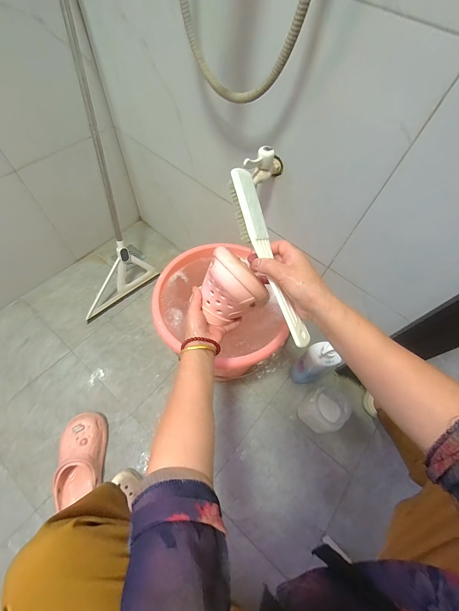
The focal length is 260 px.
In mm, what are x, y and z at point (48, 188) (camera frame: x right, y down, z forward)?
(-575, -372, 833)

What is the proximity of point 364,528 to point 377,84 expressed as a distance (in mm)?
980

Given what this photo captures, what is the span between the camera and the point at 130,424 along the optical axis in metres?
0.801

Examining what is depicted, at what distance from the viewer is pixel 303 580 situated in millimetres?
430

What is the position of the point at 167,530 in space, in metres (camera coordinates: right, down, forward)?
(-0.053, 0.193, 0.225)

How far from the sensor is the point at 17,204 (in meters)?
0.960

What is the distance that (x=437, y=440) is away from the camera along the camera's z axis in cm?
25.6

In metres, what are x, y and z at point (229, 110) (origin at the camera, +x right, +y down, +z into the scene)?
(0.000, -0.387, 0.519)

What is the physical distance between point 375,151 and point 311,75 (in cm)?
15.4

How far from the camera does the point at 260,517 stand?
0.705 meters

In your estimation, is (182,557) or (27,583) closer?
(182,557)

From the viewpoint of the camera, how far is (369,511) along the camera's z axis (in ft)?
2.377

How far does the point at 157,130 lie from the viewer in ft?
2.378

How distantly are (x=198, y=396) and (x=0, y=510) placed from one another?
779 mm

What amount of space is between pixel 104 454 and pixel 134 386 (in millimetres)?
199

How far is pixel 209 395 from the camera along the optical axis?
1.207 feet

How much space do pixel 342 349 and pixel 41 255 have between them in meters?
1.247

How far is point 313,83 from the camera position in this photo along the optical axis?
16.36 inches

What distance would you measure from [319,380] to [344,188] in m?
0.593

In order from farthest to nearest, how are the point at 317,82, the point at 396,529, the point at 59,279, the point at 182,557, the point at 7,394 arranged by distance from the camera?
the point at 59,279 → the point at 7,394 → the point at 396,529 → the point at 317,82 → the point at 182,557

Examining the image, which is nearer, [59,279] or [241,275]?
[241,275]

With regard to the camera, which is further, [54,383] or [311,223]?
[54,383]

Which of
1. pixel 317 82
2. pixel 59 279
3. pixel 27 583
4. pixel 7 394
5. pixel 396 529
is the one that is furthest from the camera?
pixel 59 279
